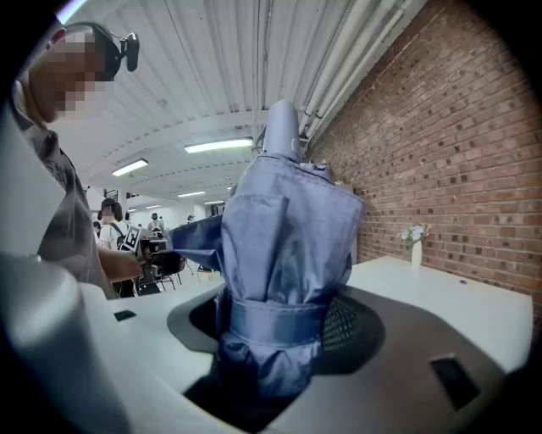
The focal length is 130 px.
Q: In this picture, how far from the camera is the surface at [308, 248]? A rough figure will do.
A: 0.07m
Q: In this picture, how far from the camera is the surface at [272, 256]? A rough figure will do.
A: 0.06m
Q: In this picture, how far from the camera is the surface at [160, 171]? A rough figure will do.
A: 2.99m
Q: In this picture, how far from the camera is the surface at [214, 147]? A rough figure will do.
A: 1.95m
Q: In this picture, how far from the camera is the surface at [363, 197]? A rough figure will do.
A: 1.22m
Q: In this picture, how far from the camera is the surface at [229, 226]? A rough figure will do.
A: 0.07m
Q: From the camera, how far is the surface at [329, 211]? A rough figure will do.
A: 0.07m
